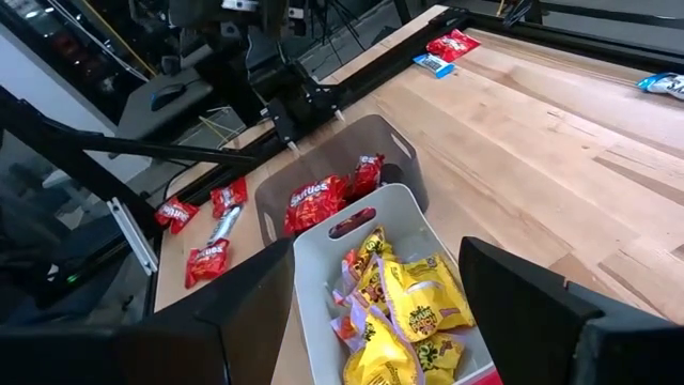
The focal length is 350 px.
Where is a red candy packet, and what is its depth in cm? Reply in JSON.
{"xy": [176, 213], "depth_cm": 64.1}
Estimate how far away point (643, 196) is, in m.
0.316
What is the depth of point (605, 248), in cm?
30.1
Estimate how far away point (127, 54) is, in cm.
296.8
